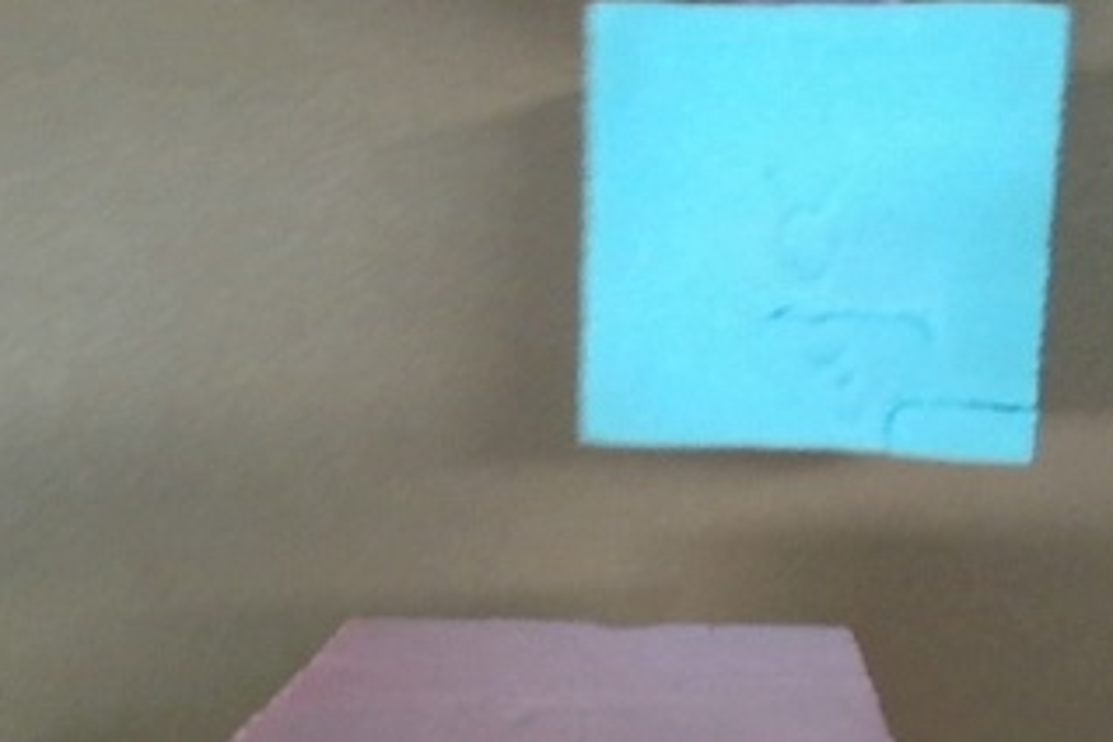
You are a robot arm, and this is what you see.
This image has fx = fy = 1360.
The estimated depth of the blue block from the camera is 177 millimetres.
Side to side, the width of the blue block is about 60 millimetres.
